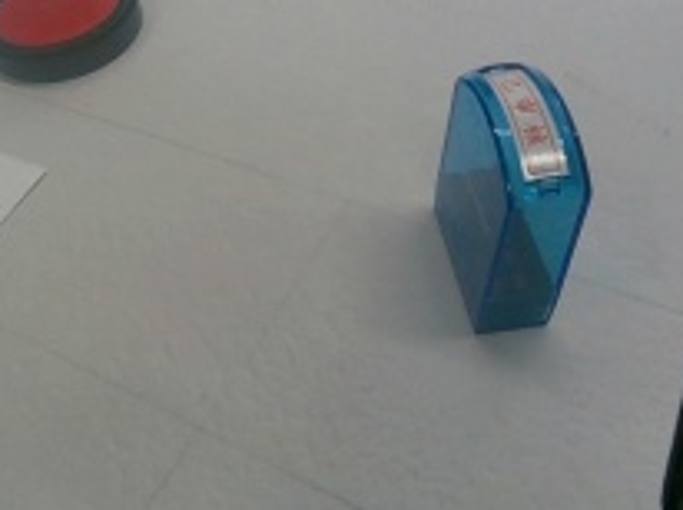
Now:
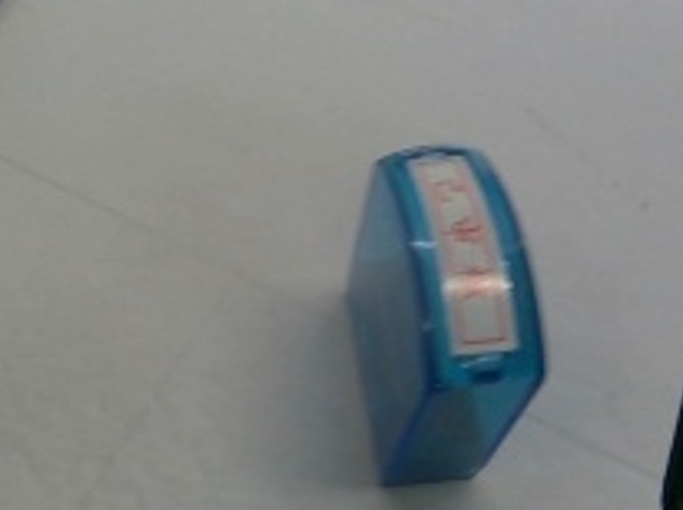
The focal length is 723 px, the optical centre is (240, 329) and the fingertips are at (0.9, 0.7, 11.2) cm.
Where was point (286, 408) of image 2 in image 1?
[395, 289]
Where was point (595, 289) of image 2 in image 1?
[632, 193]
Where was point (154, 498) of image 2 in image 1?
[301, 353]
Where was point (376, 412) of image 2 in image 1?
[465, 278]
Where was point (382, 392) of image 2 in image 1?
[469, 262]
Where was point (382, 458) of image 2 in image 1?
[473, 312]
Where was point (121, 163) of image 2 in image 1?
[248, 134]
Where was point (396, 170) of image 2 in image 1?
[473, 79]
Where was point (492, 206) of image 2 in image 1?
[545, 96]
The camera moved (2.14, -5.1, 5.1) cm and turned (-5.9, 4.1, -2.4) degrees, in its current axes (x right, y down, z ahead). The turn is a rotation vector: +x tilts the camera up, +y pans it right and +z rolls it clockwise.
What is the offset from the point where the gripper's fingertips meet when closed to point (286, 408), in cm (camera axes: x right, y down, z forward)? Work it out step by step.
Match in image 1: (395, 289)
Lens distortion: small
Corrected for the turn = (395, 289) rotated by (5.9, -4.1, 2.4) degrees = (346, 220)
Shift in y = 220 − 408 = -188 px
Pixels from centre = 220 − 329 = -109 px
Depth = (focal length × move down − pixels from centre × move ahead) ÷ shift = (723 × (-5.1) − (-109) × 5.1) ÷ (-188) = (-3687.3 − (-555.9)) ÷ (-188) = -3131.4 ÷ (-188) = 16.7 cm
Right of the camera = (x − centre x) × depth ÷ focal length = (286 − 240) × 16.7 ÷ 723 = 1.1 cm
Down from the camera = (y − centre y) × depth ÷ focal length = (408 − 329) × 16.7 ÷ 723 = 1.8 cm
From the fingertips = (right, down, depth) − fingertips = (1.1, 1.8, 16.7) − (0.9, 0.7, 11.2) = (0.2, 1.1, 5.5) cm
Is that point where the fingertips would close? no
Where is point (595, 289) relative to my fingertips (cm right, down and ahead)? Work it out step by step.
Match in image 1: (632, 193)
Lens distortion: small
Corrected for the turn = (632, 193) rotated by (5.9, -4.1, 2.4) degrees = (582, 136)
Shift in y = 136 − 289 = -153 px
Pixels from centre = 136 − 329 = -193 px
Depth = (focal length × move down − pixels from centre × move ahead) ÷ shift = (723 × (-5.1) − (-193) × 5.1) ÷ (-153) = (-3687.3 − (-984.3)) ÷ (-153) = -2703 ÷ (-153) = 17.7 cm
Right of the camera = (x − centre x) × depth ÷ focal length = (595 − 240) × 17.7 ÷ 723 = 8.7 cm
Down from the camera = (y − centre y) × depth ÷ focal length = (289 − 329) × 17.7 ÷ 723 = -1.0 cm
From the fingertips = (right, down, depth) − fingertips = (8.7, -1.0, 17.7) − (0.9, 0.7, 11.2) = (7.8, -1.7, 6.5) cm
Is that point where the fingertips would close? no
